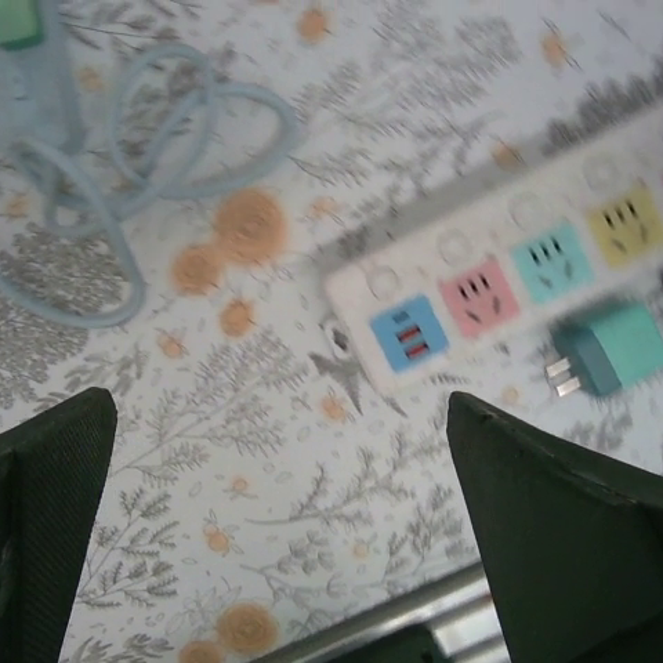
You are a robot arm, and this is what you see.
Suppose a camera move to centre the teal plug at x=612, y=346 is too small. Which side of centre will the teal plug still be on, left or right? Right.
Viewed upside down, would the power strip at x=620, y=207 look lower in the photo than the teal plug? Yes.
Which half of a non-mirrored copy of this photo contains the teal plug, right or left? Right.
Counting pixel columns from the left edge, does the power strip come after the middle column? Yes.
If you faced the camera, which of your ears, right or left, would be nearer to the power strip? Left.
